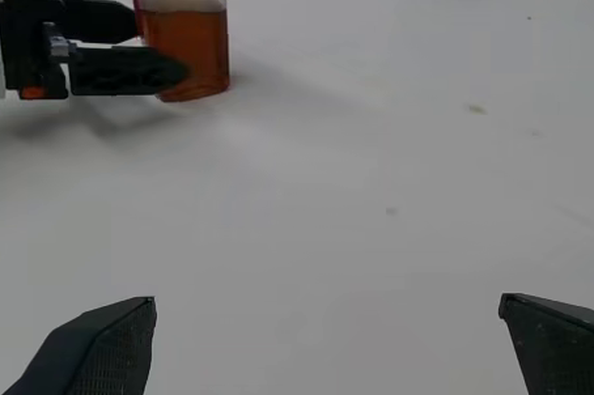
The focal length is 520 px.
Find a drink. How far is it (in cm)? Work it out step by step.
Location: (183, 25)
Edge pixels: (155, 47), (227, 44)
Size in the image = sqrt((227 - 155)^2 + (47 - 44)^2) = 72 px
Physical size ≈ 5.1 cm
Distance = focal length * physical size / size in the image = 520 * 5.1 / 72 = 36.8 cm
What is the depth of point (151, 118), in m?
0.354
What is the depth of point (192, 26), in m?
0.347
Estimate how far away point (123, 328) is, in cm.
8.6
